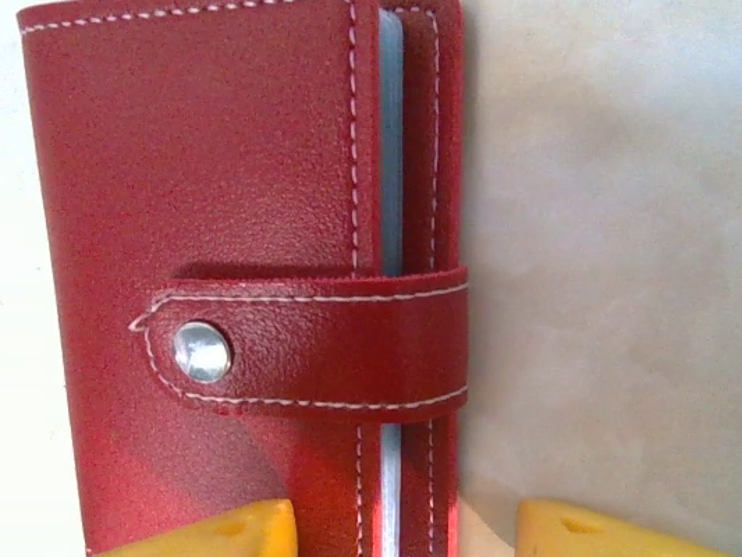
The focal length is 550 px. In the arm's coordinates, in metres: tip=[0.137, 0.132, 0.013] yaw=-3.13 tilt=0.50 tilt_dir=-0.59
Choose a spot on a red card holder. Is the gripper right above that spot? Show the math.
Red card holder: pixel (237, 242)
Going straight down, the gripper lands at: (406, 524)
Gap right in the picture: about -0.020 m
Gap up in the picture: about 0.048 m
Picture right, in the arm's axes = (cos(yaw), sin(yaw)) = (cos(-3.13), sin(-3.13)) = (-1.000, -0.012)
Picture up, in the arm's axes = (-sin(yaw), cos(yaw)) = (0.012, -1.000)
Move = gap right * picture right + gap up * picture up = -0.020 * (-1.000, -0.012) + 0.048 * (0.012, -1.000) = (0.021, -0.048) m
Goal = tip + move = (0.137, 0.132) + (0.021, -0.048) = (0.158, 0.084) m
Distance to move = sqrt(0.021^2 + (-0.048)^2) = 0.052 m
Lined up (within 0.02 m)? 0.052 >= 0.02, so no
